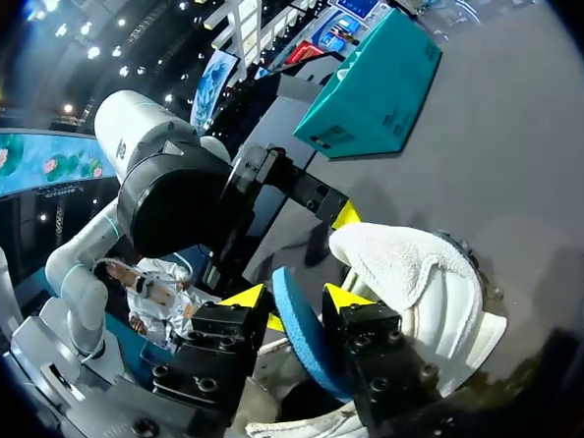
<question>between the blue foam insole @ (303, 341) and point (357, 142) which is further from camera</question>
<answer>Point (357, 142)</answer>
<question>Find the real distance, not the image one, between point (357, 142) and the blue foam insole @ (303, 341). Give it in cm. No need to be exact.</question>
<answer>37 cm</answer>
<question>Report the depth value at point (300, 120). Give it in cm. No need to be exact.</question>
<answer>237 cm</answer>
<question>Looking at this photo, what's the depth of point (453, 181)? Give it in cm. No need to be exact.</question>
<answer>17 cm</answer>
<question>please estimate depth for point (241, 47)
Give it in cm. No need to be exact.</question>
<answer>470 cm</answer>
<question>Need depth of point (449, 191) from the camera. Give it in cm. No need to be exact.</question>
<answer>17 cm</answer>
